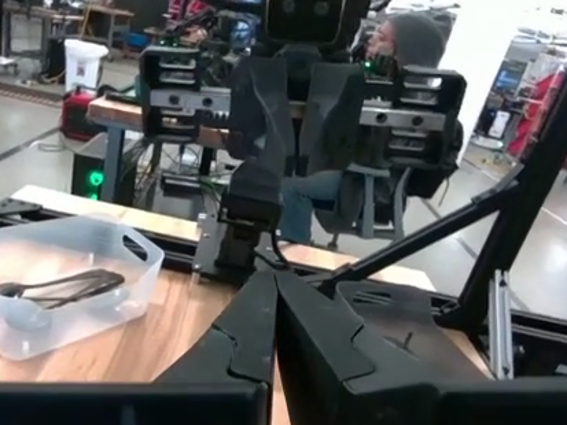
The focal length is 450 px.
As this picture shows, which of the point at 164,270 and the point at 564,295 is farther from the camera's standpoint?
the point at 564,295

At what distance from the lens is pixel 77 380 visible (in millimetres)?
427

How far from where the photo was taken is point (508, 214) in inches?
25.07

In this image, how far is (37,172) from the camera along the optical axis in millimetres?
2880

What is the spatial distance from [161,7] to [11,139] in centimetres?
221.8

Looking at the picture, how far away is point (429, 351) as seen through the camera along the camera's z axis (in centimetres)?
60.0

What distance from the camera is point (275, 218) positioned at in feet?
2.08

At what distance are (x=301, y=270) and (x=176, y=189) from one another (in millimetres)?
1972

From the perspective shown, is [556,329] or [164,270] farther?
[556,329]

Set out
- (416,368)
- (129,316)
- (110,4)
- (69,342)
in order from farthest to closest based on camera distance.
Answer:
(110,4) → (129,316) → (69,342) → (416,368)

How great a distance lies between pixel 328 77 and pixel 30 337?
0.39m

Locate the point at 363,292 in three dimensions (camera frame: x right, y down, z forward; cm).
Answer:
(11.5, 11.8, 67.0)

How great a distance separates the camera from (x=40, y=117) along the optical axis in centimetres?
398.7

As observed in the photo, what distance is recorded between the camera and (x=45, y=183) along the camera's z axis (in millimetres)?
2756

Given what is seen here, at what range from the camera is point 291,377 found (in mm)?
86

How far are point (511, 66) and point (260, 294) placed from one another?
5776mm

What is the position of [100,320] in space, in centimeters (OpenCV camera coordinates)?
(-20.7, 12.2, 48.3)

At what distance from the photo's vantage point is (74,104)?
10.945 ft

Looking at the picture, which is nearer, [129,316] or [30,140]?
[129,316]

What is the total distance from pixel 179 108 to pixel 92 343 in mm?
322

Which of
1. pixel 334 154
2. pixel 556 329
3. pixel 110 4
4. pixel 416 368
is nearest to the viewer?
pixel 416 368

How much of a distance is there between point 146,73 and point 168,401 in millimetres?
261

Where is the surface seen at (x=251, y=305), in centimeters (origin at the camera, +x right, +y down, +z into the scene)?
(-0.6, 1.7, 8.4)
